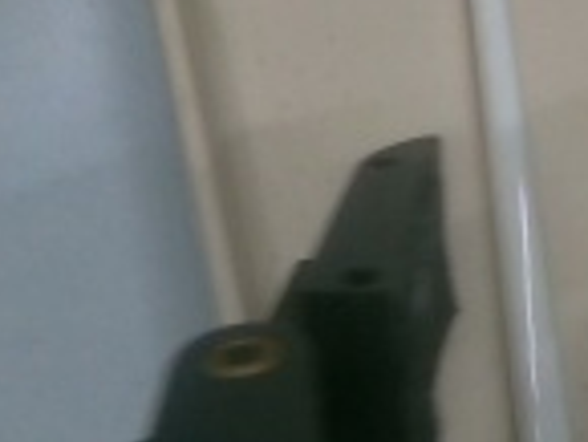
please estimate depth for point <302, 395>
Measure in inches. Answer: I'd say 2.6 inches.
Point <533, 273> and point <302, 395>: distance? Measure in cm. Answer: It comes to 4.4 centimeters.
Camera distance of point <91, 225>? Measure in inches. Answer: I'd estimate 4.8 inches.
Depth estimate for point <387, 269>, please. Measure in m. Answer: About 0.073 meters from the camera.
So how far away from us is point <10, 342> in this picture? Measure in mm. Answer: Somewhere near 116 millimeters.
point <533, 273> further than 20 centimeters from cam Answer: No.
